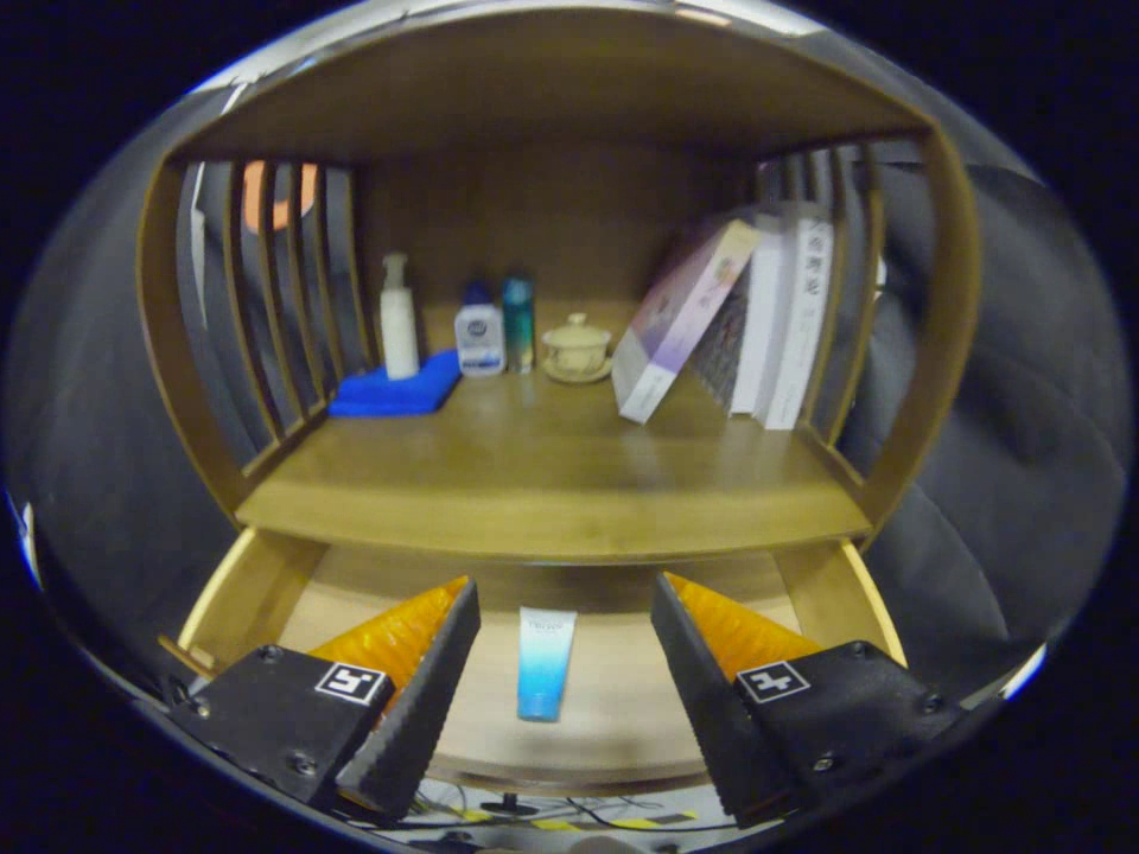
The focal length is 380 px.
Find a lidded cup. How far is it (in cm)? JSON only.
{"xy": [576, 349], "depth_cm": 43.3}
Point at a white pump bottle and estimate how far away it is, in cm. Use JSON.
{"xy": [399, 317], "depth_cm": 44.6}
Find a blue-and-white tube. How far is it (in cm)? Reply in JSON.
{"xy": [546, 666], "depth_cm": 23.1}
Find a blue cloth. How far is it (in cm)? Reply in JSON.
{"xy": [395, 393], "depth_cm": 39.9}
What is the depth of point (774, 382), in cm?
33.1
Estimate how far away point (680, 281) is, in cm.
33.5
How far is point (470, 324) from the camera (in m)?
0.45
